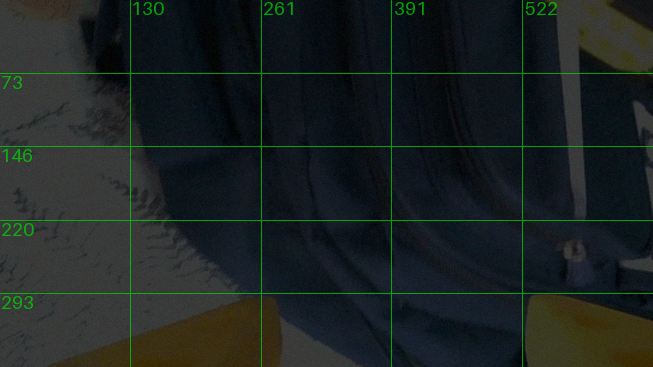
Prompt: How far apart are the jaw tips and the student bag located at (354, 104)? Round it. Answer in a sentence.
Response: Distance from the claw tips to the student bag located at (354, 104) is estimated at 0.12 m.

